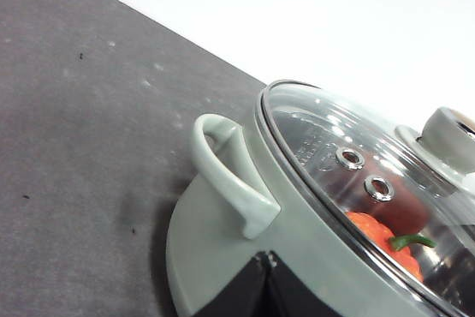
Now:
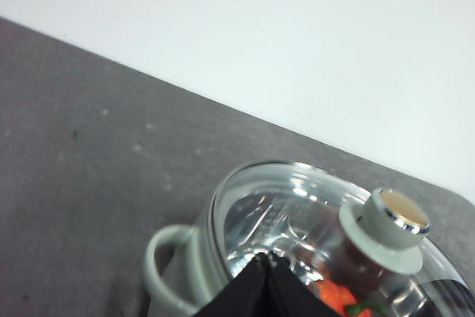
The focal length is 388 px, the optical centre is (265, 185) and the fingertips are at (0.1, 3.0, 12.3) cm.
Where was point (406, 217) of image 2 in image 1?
out of view
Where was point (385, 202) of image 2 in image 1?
[455, 116]
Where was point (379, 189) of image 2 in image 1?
[444, 107]
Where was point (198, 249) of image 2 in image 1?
[247, 146]
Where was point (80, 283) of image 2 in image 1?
[87, 194]
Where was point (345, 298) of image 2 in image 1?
[387, 233]
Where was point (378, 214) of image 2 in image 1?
[449, 126]
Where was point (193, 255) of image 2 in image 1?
[241, 150]
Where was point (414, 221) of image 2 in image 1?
out of view
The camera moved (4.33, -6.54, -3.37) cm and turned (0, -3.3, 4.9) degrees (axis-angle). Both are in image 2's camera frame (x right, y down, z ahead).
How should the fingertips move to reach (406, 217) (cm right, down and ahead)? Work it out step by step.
Same point in image 1: out of view, so can't triangulate
Depth by eye ~ 26.2 cm
Right of the camera = (x - centre x) * depth / focal length = (406 - 265) * 26.2 / 388 = 9.5 cm
Down from the camera = (y - centre y) * depth / focal length = (217 - 185) * 26.2 / 388 = 2.2 cm
From the fingertips = (right, down, depth) - fingertips = (9.5, 2.2, 26.2) - (0.1, 3.0, 12.3) = (9.4, -0.8, 13.9) cm
Between the fingers? no
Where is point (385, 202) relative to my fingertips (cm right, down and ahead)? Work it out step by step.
Same point in image 1: (455, 116)
Lens distortion: small
Corrected for the turn = (455, 116) rotated by (0, 3.3, -4.9) degrees = (477, 96)
Disparity in y = 96 - 202 = -106 px
Pixels from centre = 96 - 185 = -89 px
Depth = (focal length * move down - pixels from centre * move ahead) / disparity = (388 * (-6.54) - (-89) * (-3.37)) / (-106) = (-2537.52 - 299.93) / (-106) = -2837.45 / (-106) = 26.8 cm
Right of the camera = (x - centre x) * depth / focal length = (385 - 265) * 26.8 / 388 = 8.3 cm
Down from the camera = (y - centre y) * depth / focal length = (202 - 185) * 26.8 / 388 = 1.2 cm
From the fingertips = (right, down, depth) - fingertips = (8.3, 1.2, 26.8) - (0.1, 3.0, 12.3) = (8.2, -1.8, 14.5) cm
Between the fingers? no
